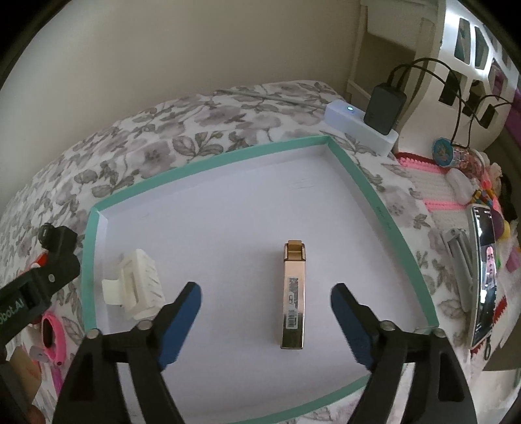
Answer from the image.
Operator: Planning a pinch grasp on the gold lighter: how wide is it?
Robot: 1.5 cm.
Operator: Using depth, how far is the black adapter at (387, 100) from the white charger at (346, 118)?
Robot: 7.4 cm.
